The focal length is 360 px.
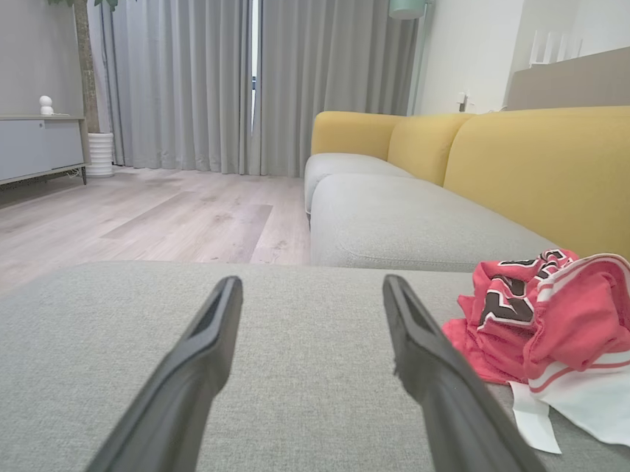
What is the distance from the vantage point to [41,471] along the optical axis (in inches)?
7.57

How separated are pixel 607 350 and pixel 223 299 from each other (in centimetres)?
31.1

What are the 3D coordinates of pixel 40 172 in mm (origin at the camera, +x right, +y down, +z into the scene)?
(-1727, -402, 2225)

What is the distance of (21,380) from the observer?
25.8 centimetres

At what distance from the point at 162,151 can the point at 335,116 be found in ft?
6.383

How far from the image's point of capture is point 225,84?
358.6 cm

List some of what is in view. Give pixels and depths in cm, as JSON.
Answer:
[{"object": "curtains", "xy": [185, 72], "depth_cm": 354.4}]

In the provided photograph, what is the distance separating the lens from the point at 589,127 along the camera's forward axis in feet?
2.861

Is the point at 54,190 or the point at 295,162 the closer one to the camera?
the point at 54,190

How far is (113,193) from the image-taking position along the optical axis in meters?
2.521

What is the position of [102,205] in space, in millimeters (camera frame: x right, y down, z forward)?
(-1305, -186, 2190)

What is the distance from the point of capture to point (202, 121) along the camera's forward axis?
368.2cm

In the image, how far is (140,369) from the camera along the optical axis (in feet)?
0.903

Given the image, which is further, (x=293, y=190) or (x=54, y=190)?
(x=293, y=190)

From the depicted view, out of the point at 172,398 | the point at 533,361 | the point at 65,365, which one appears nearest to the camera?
the point at 172,398

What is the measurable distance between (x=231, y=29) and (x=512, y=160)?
10.449 ft

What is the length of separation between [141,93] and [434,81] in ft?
9.006

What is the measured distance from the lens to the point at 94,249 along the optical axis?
150.3 cm
